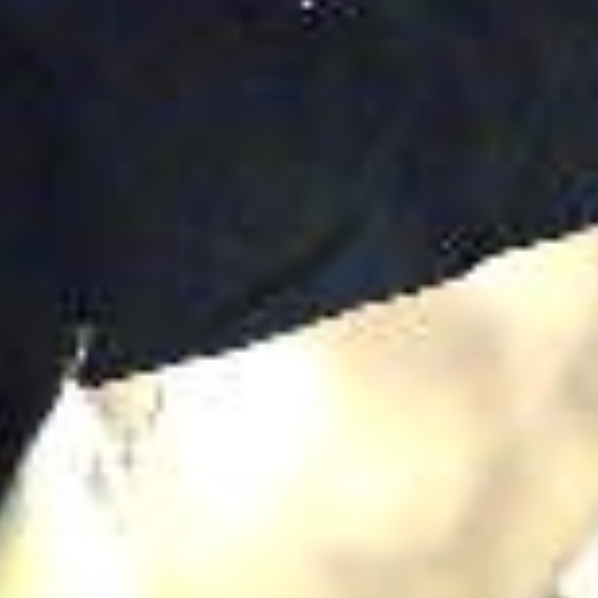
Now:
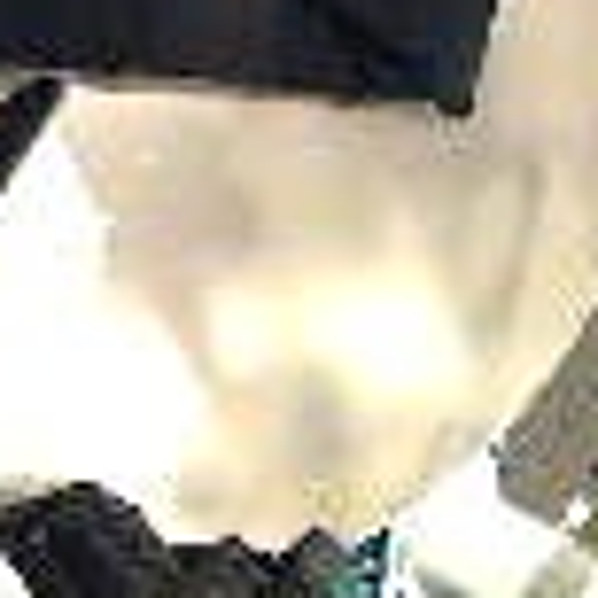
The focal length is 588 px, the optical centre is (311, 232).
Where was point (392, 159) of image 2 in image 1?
[493, 306]
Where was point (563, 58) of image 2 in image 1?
out of view
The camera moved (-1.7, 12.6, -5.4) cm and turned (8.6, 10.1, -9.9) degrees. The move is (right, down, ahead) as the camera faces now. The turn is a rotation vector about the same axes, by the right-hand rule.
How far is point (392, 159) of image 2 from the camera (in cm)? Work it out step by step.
Same point in image 1: (493, 306)
Lens distortion: small
Without the rotation = (493, 306) rotated by (-8.6, -10.1, 9.9) degrees = (366, 415)
Parallax in y = 415 - 159 = 256 px
Pixels from centre = 415 - 232 = 183 px
Depth = (focal length × move down - pixels from centre × move ahead) / parallax = (588 × 12.6 - 183 × (-5.4)) / 256 = (7408.8 - (-988.2)) / 256 = 8397 / 256 = 32.8 cm
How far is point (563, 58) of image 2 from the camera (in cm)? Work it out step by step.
Same point in image 1: out of view, so can't triangulate
Depth ≈ 40.8 cm
